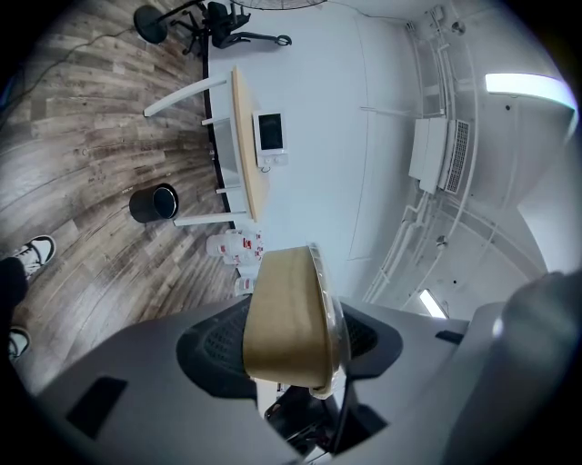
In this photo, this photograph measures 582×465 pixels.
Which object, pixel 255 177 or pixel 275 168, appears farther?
pixel 275 168

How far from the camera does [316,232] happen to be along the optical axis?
2554 mm

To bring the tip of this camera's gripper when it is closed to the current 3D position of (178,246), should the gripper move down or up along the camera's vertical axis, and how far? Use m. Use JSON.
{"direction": "down", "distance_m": 0.086}

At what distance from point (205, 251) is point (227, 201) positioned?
37.62 inches

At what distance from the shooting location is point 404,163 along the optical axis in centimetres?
191.8

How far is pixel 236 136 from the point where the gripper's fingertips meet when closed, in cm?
97.2

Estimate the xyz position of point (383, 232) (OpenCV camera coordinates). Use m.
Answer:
(1.976, 0.021, 2.659)

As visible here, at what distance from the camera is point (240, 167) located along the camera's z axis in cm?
84.9

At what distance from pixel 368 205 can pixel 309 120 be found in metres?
1.732

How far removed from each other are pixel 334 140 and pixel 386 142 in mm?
931

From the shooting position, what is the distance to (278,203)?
2.224 metres

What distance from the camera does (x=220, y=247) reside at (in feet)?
5.216

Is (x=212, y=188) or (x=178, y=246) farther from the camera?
(x=212, y=188)

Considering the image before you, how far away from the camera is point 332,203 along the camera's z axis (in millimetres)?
2279

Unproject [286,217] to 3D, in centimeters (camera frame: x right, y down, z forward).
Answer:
(-6.6, -24.8, 236.0)

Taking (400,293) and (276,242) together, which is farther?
(400,293)

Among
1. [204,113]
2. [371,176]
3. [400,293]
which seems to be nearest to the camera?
[204,113]

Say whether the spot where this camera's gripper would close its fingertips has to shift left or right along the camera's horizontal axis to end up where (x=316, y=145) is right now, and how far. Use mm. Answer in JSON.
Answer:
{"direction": "right", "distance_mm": 354}

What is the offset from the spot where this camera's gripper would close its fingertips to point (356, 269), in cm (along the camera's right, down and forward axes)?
(163.0, 87.4, 309.0)

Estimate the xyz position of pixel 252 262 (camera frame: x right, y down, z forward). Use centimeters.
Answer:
(-62.0, 48.7, 217.6)

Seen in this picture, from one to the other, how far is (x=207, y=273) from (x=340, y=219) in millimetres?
2272

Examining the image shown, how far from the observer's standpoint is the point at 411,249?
231.1 centimetres

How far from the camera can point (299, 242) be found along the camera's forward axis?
8.680 feet

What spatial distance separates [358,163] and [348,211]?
82.2cm

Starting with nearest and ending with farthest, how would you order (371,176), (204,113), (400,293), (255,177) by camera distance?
(255,177) < (204,113) < (371,176) < (400,293)

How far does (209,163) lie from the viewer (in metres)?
1.716

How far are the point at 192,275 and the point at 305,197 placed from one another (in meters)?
1.885
